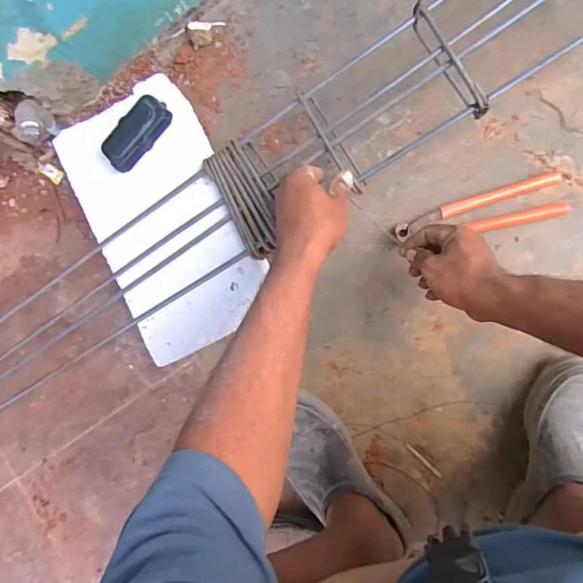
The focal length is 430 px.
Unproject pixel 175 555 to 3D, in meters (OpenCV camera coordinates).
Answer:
(-0.072, 0.165, 0.270)

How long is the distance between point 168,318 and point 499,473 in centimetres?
51.4

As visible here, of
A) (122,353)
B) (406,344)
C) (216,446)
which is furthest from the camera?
(122,353)

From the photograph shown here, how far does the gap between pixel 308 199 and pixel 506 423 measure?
424 millimetres

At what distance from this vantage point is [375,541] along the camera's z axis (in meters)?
0.531

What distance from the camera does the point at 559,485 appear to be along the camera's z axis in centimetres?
51.9

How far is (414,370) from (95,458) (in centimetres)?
53.8

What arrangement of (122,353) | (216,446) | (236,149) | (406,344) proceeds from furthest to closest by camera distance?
(122,353), (406,344), (236,149), (216,446)

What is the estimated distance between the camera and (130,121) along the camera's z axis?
0.597 meters

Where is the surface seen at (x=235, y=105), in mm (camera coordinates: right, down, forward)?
(-85, -284, 663)

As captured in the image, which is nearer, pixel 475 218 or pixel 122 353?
pixel 475 218

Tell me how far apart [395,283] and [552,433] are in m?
0.271

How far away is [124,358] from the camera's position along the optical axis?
713 millimetres

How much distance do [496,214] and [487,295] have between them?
0.732 ft

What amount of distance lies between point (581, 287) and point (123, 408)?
0.644 m

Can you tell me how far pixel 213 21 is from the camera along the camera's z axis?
0.665 m

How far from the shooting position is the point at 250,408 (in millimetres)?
348

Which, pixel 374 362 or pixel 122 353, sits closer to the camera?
pixel 374 362

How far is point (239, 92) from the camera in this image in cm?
66.1

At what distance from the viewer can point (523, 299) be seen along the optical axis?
40.4cm

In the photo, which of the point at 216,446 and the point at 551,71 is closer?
the point at 216,446

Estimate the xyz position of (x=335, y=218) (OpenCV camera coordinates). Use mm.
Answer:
(47, -79, 465)

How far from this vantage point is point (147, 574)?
0.261m
